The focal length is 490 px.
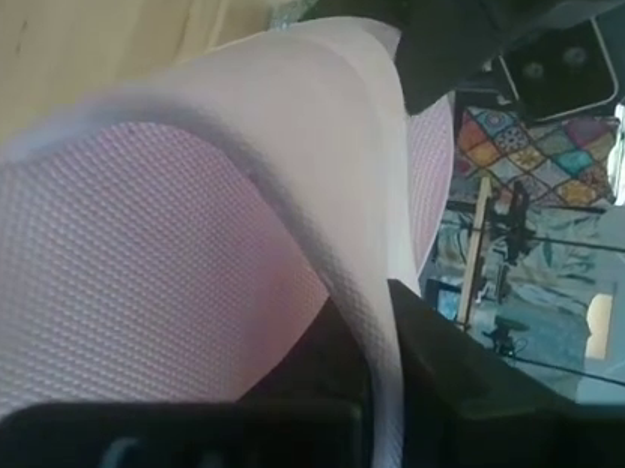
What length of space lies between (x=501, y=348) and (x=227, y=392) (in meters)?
3.753

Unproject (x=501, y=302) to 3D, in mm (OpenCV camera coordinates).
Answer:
(1384, 501, 3570)

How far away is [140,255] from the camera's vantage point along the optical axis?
4.82 inches

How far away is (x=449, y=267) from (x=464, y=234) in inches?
9.82

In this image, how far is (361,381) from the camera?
65 millimetres

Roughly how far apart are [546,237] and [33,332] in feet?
13.793

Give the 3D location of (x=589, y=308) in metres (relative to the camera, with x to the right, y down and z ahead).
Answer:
(2.003, 0.537, 3.494)

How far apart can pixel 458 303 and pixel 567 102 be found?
3.081 metres

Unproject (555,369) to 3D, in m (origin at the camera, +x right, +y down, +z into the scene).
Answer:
(1.736, 0.972, 3.469)

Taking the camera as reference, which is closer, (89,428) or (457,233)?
(89,428)

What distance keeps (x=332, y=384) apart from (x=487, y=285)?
12.010ft

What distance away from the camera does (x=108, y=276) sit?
0.118 meters

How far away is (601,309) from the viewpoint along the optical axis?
3.450 meters

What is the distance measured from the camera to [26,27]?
0.300m

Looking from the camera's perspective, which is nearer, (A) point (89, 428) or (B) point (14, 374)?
(A) point (89, 428)

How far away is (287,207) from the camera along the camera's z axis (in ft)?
0.257

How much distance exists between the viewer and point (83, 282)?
115 mm

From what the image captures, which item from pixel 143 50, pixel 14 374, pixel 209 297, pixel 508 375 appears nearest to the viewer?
pixel 508 375

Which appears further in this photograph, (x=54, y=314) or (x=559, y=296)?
(x=559, y=296)

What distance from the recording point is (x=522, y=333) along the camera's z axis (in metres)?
3.611

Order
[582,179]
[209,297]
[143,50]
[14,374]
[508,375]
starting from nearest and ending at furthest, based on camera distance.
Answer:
[508,375]
[14,374]
[209,297]
[143,50]
[582,179]

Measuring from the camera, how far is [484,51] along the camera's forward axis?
0.147 metres

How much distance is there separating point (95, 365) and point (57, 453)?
0.090 m
